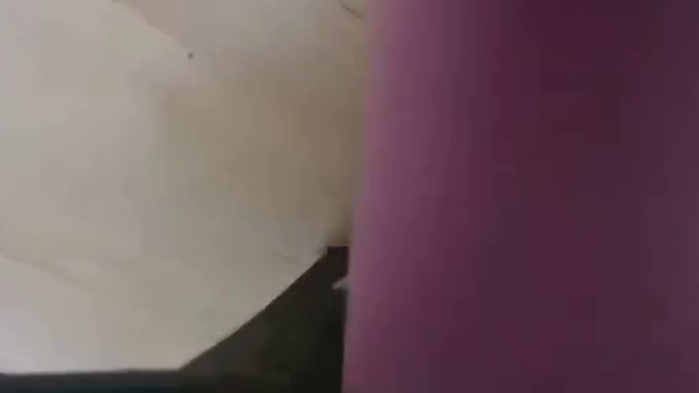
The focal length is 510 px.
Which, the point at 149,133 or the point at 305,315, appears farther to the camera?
the point at 149,133

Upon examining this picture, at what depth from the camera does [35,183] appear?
0.11 metres

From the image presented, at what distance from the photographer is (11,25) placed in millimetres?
95

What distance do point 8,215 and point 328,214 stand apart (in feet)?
0.23

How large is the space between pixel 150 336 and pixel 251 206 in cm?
4.5

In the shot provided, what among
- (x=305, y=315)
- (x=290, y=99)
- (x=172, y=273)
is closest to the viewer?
(x=305, y=315)

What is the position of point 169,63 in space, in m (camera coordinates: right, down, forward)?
(-0.033, -0.025, 0.095)

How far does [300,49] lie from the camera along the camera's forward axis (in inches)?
3.61

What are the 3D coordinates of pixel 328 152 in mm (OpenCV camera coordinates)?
(-4, -9, 100)

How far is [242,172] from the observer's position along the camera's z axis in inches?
4.08

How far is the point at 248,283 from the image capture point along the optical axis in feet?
0.38

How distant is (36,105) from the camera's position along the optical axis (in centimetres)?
10.1

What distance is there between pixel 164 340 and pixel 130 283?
0.02 m

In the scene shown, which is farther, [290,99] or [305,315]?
[290,99]

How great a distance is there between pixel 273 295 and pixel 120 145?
4.5 cm

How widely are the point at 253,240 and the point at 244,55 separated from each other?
0.04 meters

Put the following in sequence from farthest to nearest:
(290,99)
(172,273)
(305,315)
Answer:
(172,273) > (290,99) > (305,315)

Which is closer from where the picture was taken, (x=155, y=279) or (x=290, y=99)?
(x=290, y=99)

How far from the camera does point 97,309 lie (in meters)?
0.12

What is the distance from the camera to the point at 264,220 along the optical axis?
10.8 centimetres

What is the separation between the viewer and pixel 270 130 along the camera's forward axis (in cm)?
9.9

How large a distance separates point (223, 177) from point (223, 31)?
0.094 feet

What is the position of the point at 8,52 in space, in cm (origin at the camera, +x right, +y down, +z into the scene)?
(-6.3, -2.7, 9.7)
